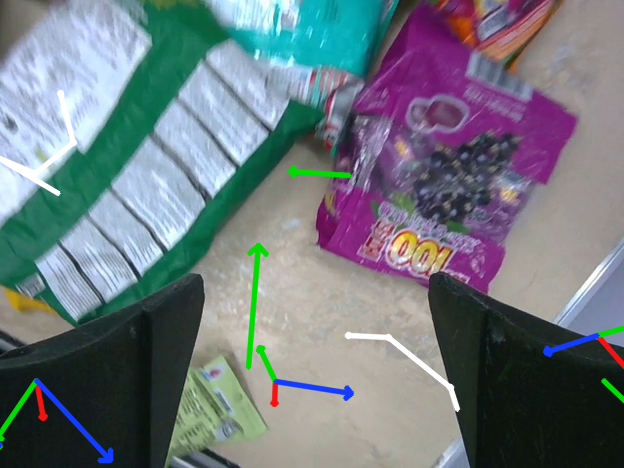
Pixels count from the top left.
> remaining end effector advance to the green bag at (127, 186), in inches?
About 4.5 inches.
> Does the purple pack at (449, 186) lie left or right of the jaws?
Right.
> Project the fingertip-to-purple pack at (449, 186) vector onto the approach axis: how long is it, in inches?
About 4.3 inches.
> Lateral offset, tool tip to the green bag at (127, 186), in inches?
5.2 inches to the left.
